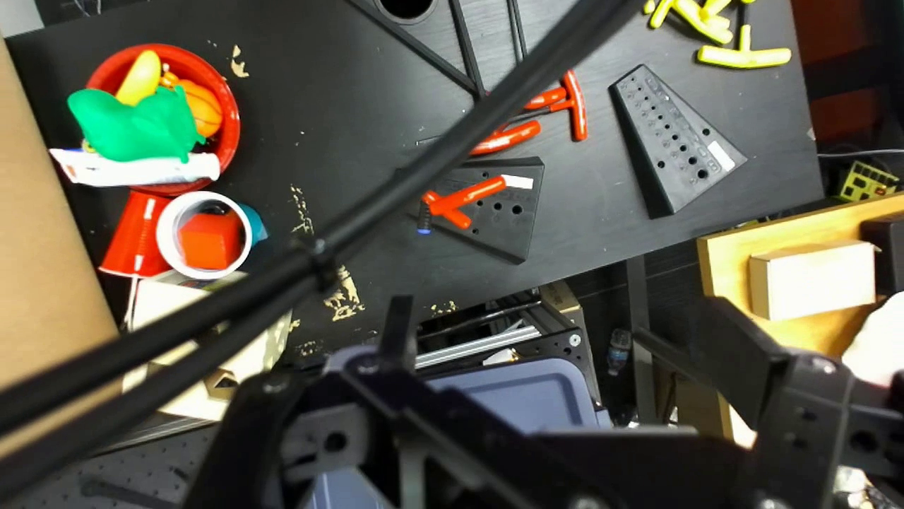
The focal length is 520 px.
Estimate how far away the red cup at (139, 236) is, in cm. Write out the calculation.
Physical span ≈ 10.2 cm
Edges: (132, 277), (147, 192)
Span in the image = sqrt((147 - 132)^2 + (277 - 192)^2) = 86 px
Depth = focal length * physical span / span in the image = 520 * 10.2 / 86 = 61.7 cm
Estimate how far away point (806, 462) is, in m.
0.080
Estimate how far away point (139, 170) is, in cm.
59.7
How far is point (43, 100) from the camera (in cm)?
65.3
